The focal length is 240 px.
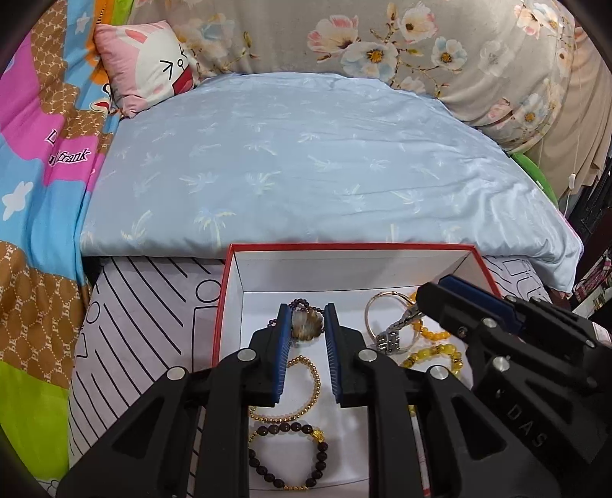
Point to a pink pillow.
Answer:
(145, 64)

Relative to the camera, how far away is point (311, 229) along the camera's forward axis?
221 mm

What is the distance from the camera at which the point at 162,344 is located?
0.536 feet

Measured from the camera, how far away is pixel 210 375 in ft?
0.23

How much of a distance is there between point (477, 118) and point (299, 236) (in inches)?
43.42

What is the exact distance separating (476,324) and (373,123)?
0.51m

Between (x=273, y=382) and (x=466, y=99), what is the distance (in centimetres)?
116.7

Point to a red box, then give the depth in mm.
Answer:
(344, 246), 178 mm

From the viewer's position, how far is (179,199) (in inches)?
9.02

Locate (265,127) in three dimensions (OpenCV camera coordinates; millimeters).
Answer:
(-73, -215, 374)

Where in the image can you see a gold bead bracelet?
(306,379)

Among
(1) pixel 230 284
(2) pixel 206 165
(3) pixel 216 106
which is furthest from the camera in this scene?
(3) pixel 216 106

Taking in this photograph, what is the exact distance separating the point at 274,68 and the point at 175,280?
85.9cm

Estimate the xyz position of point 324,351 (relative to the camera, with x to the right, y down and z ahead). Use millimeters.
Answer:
(15, 85, 181)

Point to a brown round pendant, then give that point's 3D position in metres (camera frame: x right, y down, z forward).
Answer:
(306, 326), at (0.000, 0.062, 0.183)

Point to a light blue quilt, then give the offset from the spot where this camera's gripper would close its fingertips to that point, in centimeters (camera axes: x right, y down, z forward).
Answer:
[306, 153], offset (0.0, -17.4, 19.2)

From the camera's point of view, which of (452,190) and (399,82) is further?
(399,82)

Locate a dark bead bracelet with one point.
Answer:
(290, 456)

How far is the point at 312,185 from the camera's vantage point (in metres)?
0.27

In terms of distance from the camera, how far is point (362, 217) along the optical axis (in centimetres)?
24.1

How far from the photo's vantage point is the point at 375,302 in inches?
8.45

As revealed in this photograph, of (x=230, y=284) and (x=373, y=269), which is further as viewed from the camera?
(x=373, y=269)

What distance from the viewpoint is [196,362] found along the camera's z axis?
0.16 meters
